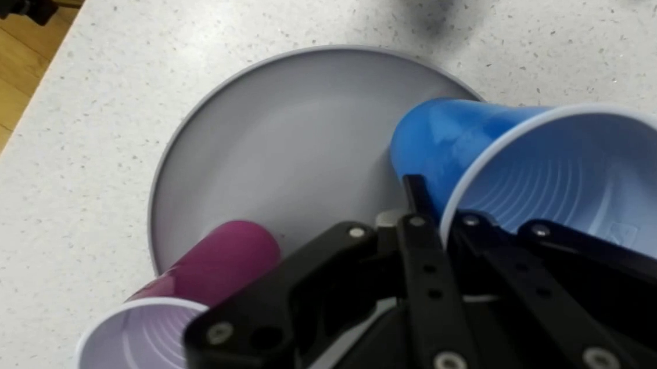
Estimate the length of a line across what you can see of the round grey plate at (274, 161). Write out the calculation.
Physical size ≈ 22.0 cm
Edge pixels: (150, 205), (466, 86)
Size in the image = sqrt((466 - 150)^2 + (205 - 86)^2) = 338 px
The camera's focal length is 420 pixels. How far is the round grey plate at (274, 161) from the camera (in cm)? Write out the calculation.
Distance from the camera = focal length * physical size / size in the image = 420 * 22.0 / 338 = 27.3 cm
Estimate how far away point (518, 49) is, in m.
0.272
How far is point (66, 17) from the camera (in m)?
1.073
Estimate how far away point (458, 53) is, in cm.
27.2
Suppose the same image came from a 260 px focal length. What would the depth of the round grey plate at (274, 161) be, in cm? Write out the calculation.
Distance from the camera = focal length * physical size / size in the image = 260 * 22.0 / 338 = 16.9 cm
